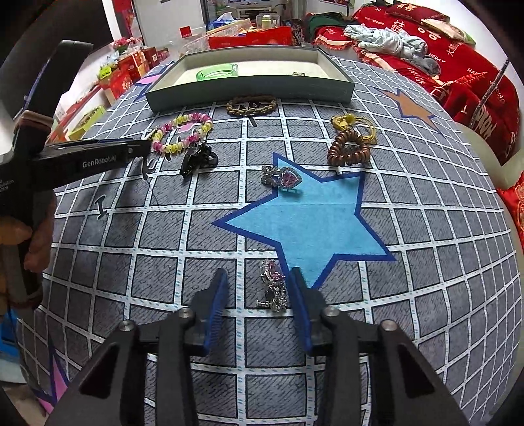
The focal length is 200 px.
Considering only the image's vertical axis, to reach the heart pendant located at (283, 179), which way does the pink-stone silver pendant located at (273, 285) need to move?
Up.
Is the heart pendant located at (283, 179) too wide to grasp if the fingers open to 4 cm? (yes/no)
No.
